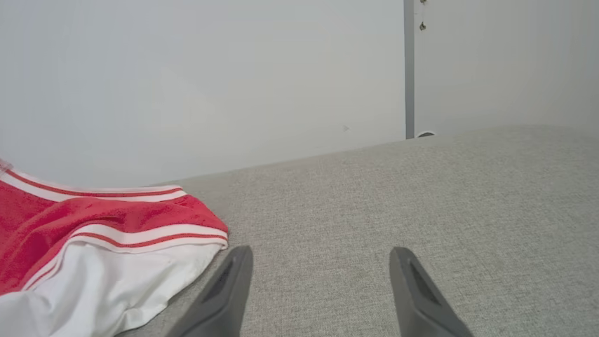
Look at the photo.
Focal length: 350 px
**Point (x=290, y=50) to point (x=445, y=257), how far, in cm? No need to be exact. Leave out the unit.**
43

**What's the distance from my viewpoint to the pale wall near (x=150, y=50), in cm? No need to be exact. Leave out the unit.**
55

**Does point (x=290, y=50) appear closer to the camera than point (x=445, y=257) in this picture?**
no

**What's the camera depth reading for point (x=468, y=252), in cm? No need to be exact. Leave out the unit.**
20

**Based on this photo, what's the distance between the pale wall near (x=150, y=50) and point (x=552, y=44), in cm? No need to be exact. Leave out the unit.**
65

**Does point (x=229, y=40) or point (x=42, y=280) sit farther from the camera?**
point (x=229, y=40)

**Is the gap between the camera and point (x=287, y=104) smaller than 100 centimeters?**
yes

